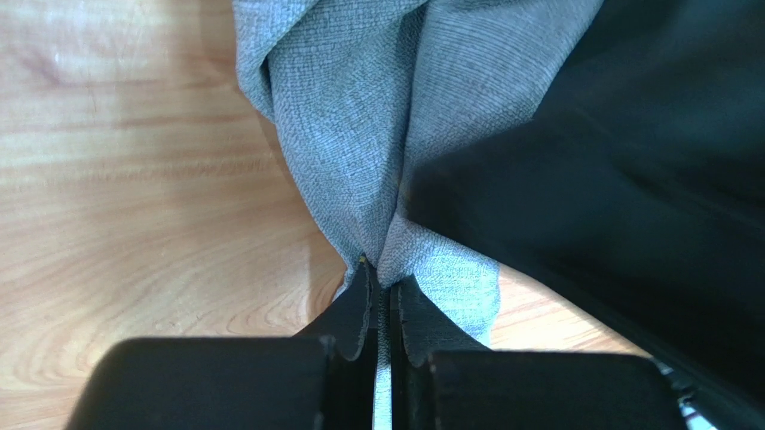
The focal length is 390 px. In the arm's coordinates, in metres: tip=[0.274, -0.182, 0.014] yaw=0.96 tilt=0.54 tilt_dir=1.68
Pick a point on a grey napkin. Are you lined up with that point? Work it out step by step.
Grey napkin: at (359, 135)
Where the gripper would land: (377, 256)
Offset right in the picture ≈ -0.012 m
Offset up in the picture ≈ 0.057 m
Picture right, in the arm's axes = (cos(yaw), sin(yaw)) = (cos(0.96), sin(0.96)) = (0.574, 0.819)
Picture up, in the arm's axes = (-sin(yaw), cos(yaw)) = (-0.819, 0.574)
Move = offset right × picture right + offset up × picture up = -0.012 × (0.574, 0.819) + 0.057 × (-0.819, 0.574) = (-0.054, 0.023) m
Goal = tip + move = (0.274, -0.182) + (-0.054, 0.023) = (0.220, -0.159) m
Length of the move = √((-0.054)² + 0.023²) = 0.059 m
Lined up (within 0.02 m)? 0.059 ≥ 0.02, so no
